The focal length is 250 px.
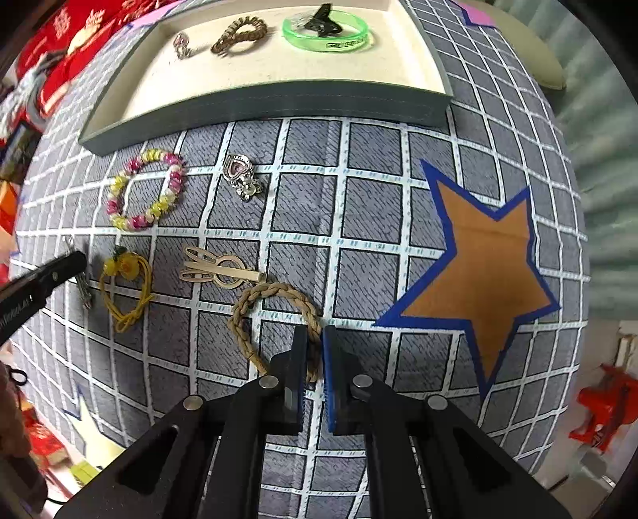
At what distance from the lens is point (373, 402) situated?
0.064m

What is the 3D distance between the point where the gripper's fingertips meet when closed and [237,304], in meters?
0.047

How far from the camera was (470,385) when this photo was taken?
12.4 centimetres

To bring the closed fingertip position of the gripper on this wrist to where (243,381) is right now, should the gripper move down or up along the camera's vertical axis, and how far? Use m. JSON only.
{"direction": "down", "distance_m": 0.026}

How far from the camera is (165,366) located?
0.132 metres

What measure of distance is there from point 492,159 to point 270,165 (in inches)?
6.42

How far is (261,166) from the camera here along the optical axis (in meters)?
0.139

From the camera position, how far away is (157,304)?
0.443 feet

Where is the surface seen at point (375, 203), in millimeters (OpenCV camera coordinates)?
(36, -40, 134)

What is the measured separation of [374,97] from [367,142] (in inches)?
1.21

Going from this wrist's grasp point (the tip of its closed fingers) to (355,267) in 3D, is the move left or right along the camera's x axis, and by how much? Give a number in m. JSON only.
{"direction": "right", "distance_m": 0.022}

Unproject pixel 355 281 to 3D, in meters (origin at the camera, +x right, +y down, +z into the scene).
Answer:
(0.023, 0.005, 0.131)

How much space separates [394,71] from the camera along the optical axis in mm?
139

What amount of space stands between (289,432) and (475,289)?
133 millimetres

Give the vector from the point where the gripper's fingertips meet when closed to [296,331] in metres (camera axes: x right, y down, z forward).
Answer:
(-0.009, -0.009, -0.015)

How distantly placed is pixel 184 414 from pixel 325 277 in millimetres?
97

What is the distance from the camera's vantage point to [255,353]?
12.9 cm

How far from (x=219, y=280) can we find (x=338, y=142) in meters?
0.110

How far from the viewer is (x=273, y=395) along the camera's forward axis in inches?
2.71

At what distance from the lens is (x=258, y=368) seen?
0.128m

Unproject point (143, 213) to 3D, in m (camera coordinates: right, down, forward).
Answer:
(-0.119, -0.042, 0.140)

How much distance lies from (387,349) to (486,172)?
14.2 centimetres
